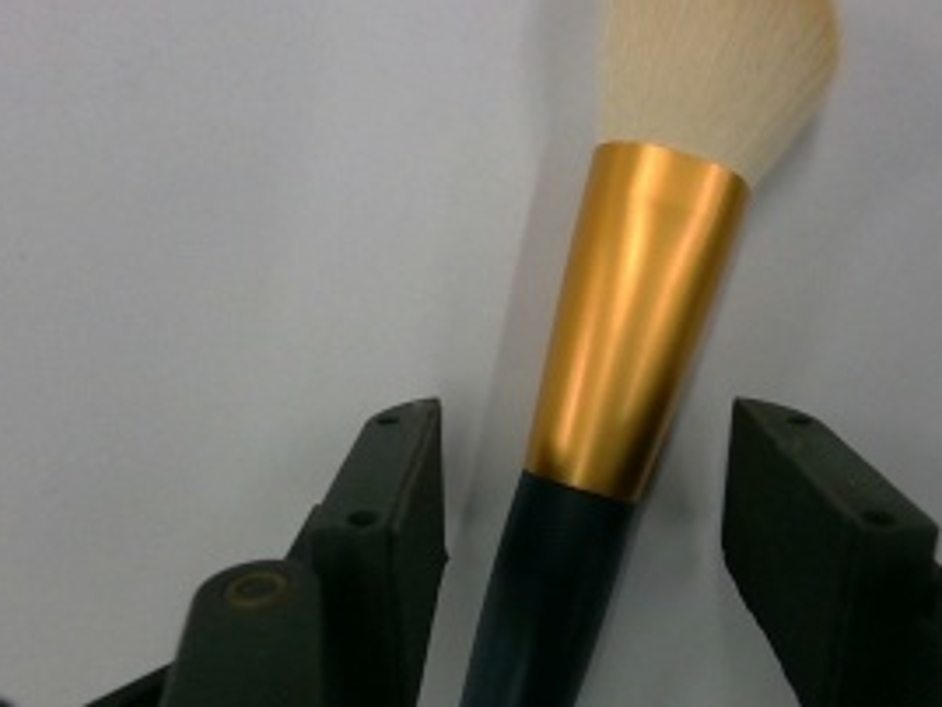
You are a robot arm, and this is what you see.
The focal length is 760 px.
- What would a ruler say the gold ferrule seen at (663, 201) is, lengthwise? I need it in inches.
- 1.9 in
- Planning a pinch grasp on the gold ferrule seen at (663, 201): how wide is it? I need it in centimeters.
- 2.1 cm
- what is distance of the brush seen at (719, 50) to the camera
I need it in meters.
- 0.109 m
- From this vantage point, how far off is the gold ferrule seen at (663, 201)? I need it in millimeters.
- 106 mm
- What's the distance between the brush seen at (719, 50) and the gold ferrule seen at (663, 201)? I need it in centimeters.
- 2.4 cm
